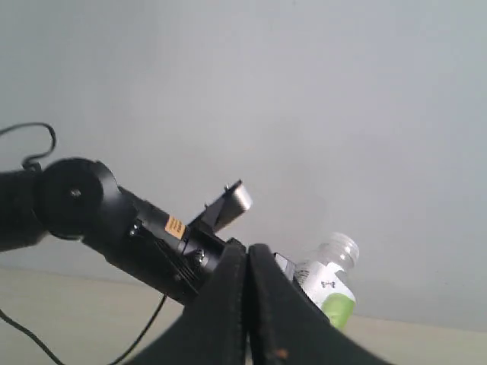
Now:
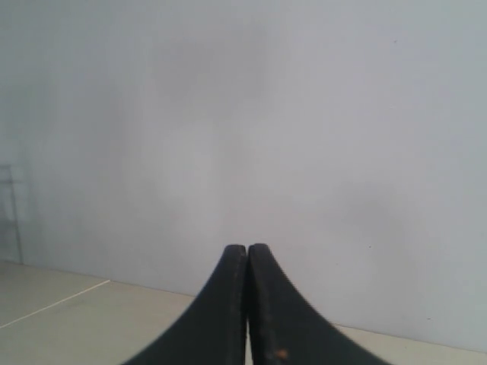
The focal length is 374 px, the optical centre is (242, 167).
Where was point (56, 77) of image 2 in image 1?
out of view
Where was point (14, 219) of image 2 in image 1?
out of view
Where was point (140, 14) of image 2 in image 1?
out of view
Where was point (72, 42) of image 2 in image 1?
out of view
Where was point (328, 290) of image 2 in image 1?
hidden
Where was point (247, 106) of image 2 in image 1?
[137, 71]
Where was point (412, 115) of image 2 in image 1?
[310, 91]
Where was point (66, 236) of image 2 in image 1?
out of view
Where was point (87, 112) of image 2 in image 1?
out of view
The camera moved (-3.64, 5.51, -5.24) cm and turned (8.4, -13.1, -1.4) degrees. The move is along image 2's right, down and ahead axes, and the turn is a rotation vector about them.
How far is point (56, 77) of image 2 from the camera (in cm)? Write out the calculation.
Match in image 1: out of view, so can't triangulate
Depth ≈ 103.7 cm
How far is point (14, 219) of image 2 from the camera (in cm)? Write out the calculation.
Match in image 1: out of view, so can't triangulate
Depth ≈ 124.3 cm
